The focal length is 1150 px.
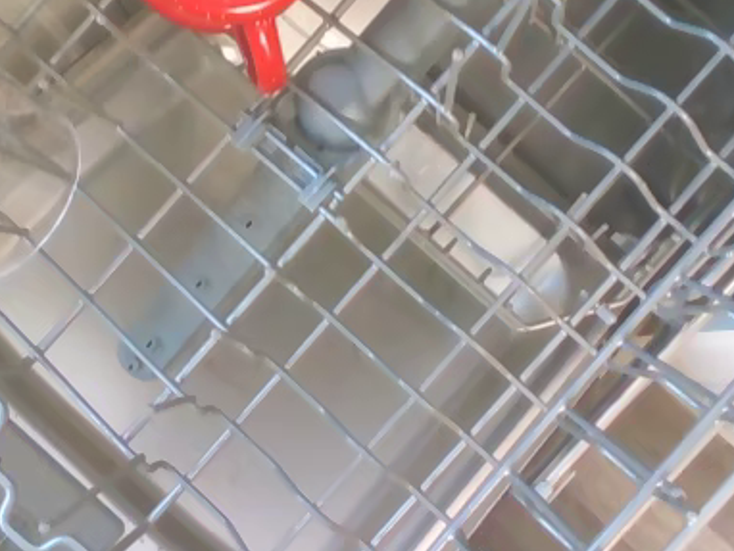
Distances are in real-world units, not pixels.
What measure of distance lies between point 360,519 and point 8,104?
0.419 meters

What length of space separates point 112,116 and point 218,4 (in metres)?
0.416

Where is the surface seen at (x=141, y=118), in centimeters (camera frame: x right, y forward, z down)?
(-16.3, 82.5, -11.4)

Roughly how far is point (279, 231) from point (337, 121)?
64mm

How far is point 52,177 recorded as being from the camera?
17.23 inches

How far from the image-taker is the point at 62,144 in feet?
1.457

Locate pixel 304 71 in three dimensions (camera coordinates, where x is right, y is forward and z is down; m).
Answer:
(-0.027, 0.491, -0.087)

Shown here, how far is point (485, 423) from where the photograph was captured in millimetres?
778

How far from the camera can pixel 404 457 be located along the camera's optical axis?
30.21 inches

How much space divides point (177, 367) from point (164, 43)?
0.380 metres

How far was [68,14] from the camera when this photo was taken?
2.828 ft

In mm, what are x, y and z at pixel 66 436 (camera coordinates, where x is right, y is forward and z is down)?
(-192, 731, 103)

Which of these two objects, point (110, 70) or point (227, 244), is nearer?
point (227, 244)

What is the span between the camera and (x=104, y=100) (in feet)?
2.688

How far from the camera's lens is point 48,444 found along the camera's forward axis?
725 millimetres

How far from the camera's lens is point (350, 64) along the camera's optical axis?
1.604 ft

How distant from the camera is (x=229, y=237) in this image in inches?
20.33

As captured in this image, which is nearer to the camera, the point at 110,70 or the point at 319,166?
the point at 319,166

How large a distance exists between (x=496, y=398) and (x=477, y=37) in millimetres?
356

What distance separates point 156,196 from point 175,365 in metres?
0.316
